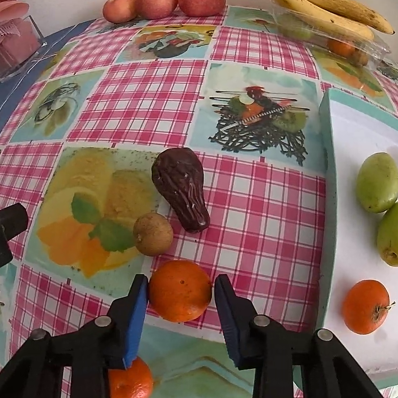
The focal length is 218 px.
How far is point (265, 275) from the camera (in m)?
0.127
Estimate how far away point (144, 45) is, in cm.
20.8
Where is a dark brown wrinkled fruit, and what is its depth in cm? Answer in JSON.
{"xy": [180, 190], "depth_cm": 12.2}
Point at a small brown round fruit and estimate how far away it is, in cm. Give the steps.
Pixel: (152, 233)
Opposite edges: (149, 213), (158, 255)
Size in the image = √((158 - 149)² + (255 - 213)²) = 43 px
Physical size ≈ 2.6 cm
Depth = focal length × physical size / size in the image = 218 × 2.6 / 43 = 13.2 cm
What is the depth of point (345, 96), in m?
0.122
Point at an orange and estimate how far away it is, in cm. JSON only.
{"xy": [180, 290], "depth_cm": 10.6}
